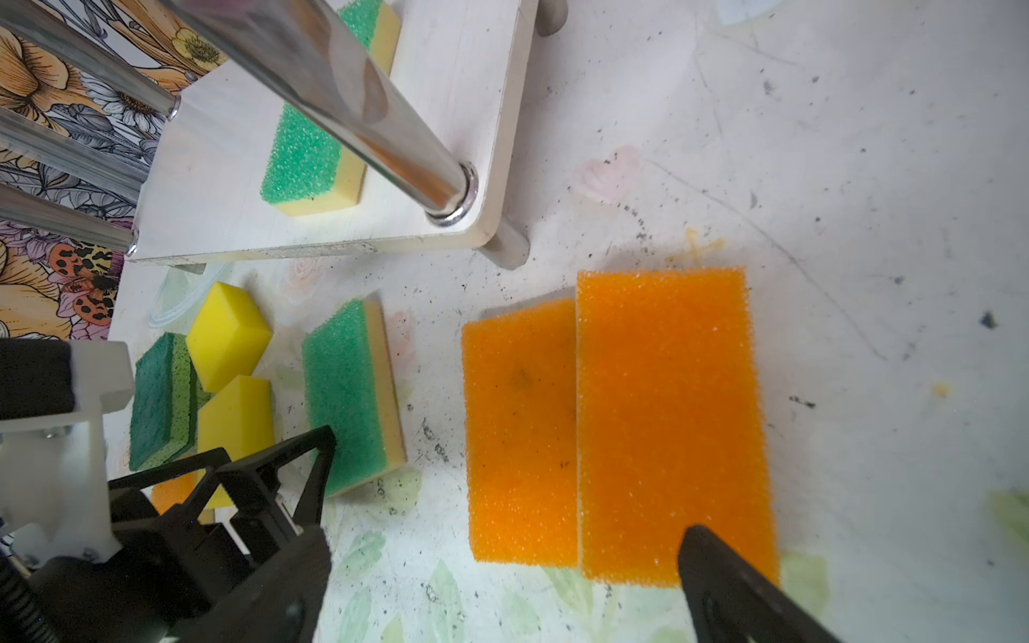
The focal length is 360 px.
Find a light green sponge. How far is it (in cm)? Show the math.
Pixel: (348, 376)
Edge pixels: (337, 313), (364, 482)
Apparent size = √((364 − 337)² + (482 − 313)²) = 171 px
True size ≈ 11.5 cm
Depth = focal length × true size / apparent size = 360 × 11.5 / 171 = 24.2 cm
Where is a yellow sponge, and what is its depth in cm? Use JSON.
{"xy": [230, 333], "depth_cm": 32.5}
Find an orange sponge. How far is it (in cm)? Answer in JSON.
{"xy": [673, 465], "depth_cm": 13.6}
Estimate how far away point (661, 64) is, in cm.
20.2
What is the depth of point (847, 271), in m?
0.145
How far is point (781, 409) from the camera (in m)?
0.147
